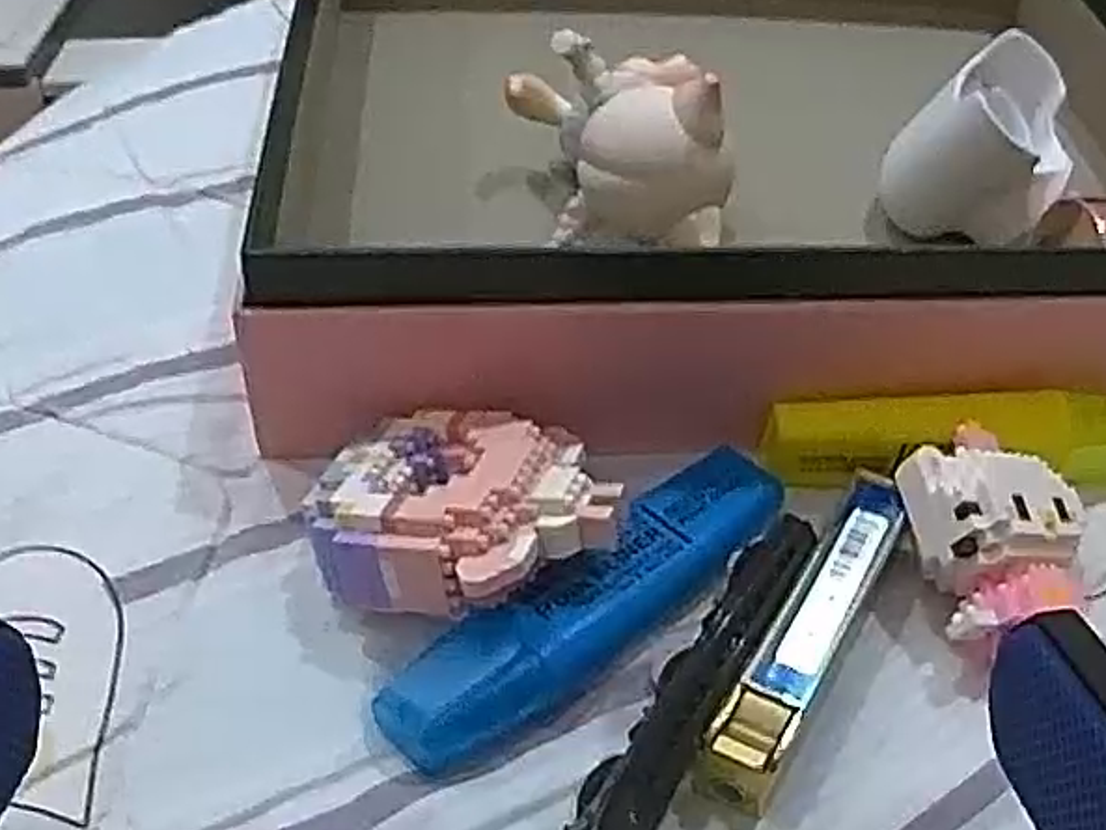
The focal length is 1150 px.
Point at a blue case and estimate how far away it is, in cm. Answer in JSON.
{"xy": [536, 648], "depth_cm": 21.1}
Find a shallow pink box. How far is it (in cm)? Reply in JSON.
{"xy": [401, 269], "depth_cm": 23.4}
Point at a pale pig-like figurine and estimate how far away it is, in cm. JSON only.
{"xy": [640, 135], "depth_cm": 28.2}
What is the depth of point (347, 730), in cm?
20.9
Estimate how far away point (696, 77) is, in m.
0.293
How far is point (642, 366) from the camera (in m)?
0.252
